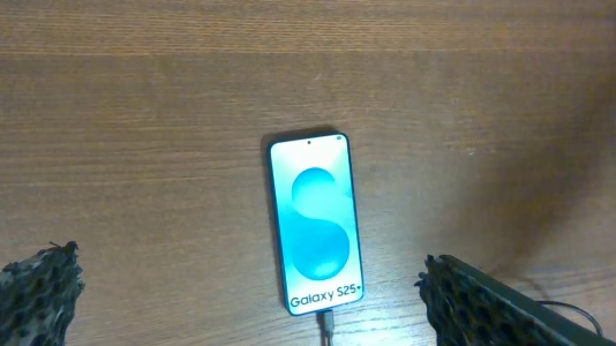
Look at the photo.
the phone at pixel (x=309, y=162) horizontal side vs hand:
right
fingertip plane to the phone:
21.7 cm
